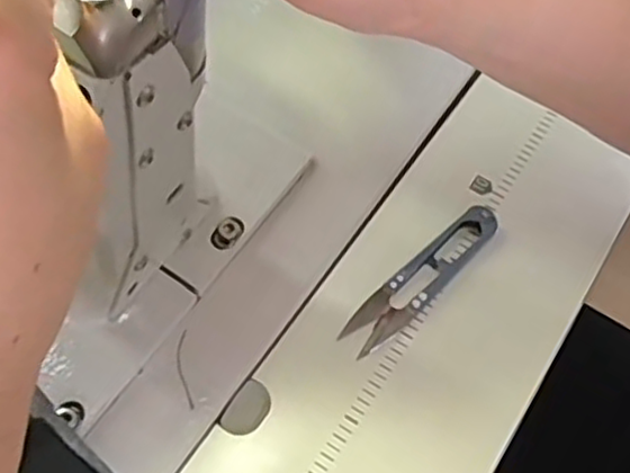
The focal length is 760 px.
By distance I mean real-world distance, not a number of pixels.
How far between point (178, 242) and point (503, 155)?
0.605ft

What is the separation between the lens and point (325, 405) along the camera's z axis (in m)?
0.346

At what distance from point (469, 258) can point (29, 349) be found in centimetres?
27.1

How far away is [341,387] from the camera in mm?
350

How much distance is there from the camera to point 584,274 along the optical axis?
400 millimetres

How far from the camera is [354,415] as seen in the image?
0.344 metres

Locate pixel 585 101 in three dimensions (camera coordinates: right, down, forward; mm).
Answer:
(103, -51, 288)

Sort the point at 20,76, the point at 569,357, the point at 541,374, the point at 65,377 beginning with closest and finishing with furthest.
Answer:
the point at 20,76 < the point at 65,377 < the point at 541,374 < the point at 569,357

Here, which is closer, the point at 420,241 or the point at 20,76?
the point at 20,76

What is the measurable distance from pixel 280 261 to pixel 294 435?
0.278 ft

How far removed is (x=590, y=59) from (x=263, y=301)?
0.183 meters

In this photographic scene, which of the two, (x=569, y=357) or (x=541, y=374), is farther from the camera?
(x=569, y=357)

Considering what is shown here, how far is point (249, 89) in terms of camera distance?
410 mm

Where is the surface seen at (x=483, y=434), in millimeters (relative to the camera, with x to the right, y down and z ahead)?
(77, 90, 345)

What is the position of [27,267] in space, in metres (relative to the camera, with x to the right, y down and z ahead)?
(-0.055, 0.006, 0.147)

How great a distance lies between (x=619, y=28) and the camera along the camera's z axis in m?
0.261

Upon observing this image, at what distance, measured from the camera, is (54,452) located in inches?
11.60

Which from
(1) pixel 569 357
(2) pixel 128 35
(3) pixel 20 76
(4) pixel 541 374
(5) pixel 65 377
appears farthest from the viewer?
(1) pixel 569 357

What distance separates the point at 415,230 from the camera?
0.393 m

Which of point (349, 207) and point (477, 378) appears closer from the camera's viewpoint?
point (477, 378)

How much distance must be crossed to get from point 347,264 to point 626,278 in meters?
1.018

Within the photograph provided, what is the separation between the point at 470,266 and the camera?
0.386 m

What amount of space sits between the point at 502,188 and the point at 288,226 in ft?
0.394
